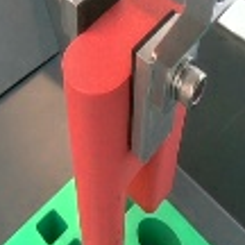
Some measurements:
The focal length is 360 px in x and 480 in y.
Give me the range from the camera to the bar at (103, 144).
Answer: Approx. 12.7 centimeters.
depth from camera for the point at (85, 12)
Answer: Approx. 13.0 centimeters.
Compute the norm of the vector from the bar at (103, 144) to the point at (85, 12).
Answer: Approx. 3.6 centimeters.
